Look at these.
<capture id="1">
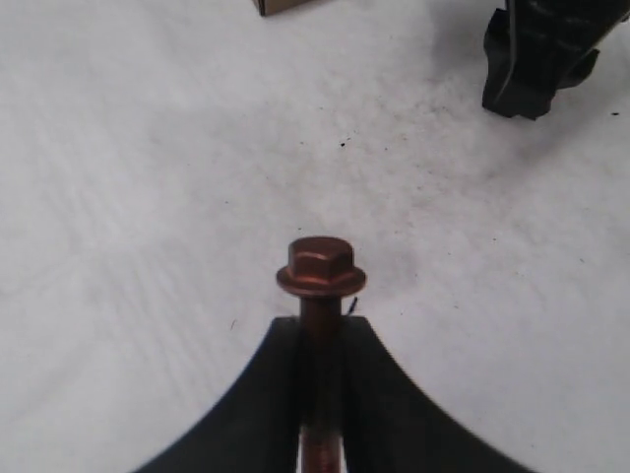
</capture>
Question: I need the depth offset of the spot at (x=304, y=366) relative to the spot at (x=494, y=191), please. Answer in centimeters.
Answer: -20.0 cm

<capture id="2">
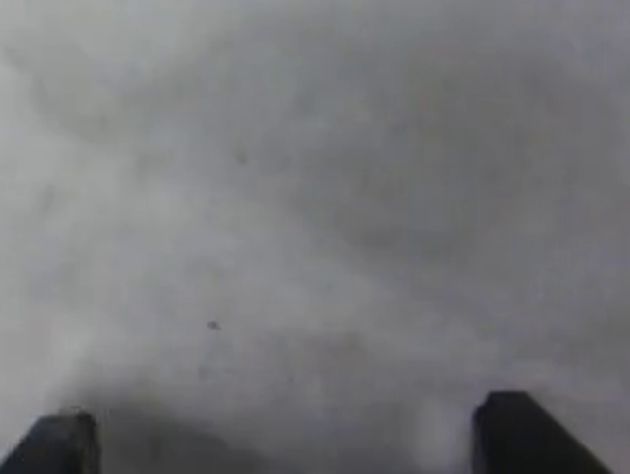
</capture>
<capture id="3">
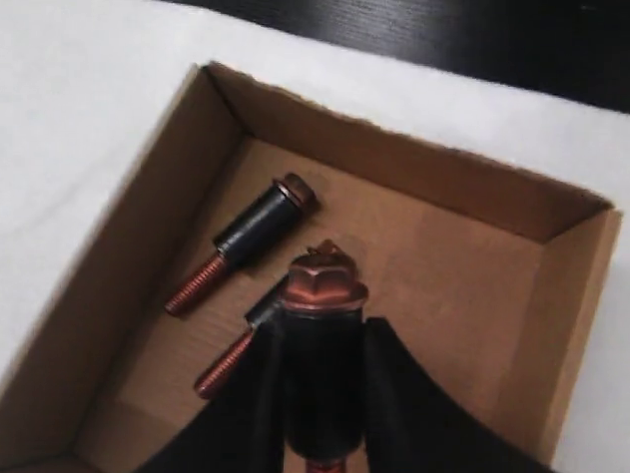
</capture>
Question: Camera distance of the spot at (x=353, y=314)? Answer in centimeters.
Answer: 10.4 cm

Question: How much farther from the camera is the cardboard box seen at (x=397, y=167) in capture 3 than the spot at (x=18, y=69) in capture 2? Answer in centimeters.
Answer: 8.0 cm

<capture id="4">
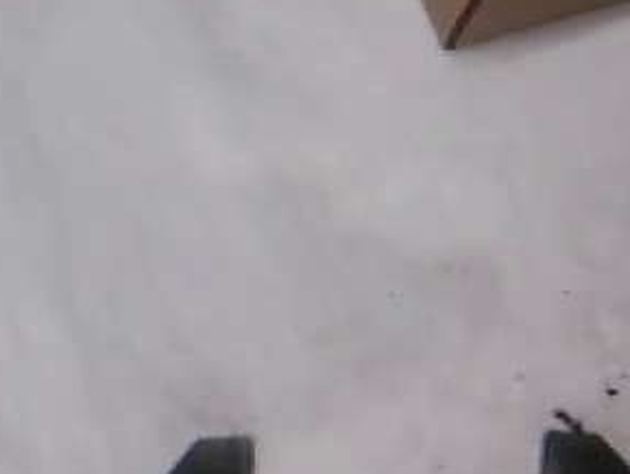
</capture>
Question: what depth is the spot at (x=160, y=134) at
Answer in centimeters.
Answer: 27.8 cm

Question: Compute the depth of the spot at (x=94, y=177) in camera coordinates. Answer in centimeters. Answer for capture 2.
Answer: 10.2 cm

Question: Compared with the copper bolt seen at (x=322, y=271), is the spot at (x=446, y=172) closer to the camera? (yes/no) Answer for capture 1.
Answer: no

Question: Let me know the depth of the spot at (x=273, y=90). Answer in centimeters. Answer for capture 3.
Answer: 15.8 cm

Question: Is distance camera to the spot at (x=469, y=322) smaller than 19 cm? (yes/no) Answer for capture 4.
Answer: no

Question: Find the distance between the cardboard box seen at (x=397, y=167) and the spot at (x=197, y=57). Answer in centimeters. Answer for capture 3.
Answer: 11.0 cm

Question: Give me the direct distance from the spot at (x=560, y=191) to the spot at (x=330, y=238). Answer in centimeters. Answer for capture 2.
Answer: 2.3 cm

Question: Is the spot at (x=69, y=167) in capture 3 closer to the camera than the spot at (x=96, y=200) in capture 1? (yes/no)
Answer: yes

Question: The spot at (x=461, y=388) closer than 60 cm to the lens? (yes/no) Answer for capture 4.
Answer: yes

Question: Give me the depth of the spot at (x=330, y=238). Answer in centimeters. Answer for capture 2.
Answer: 10.9 cm

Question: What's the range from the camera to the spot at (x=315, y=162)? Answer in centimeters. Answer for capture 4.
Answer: 28.3 cm

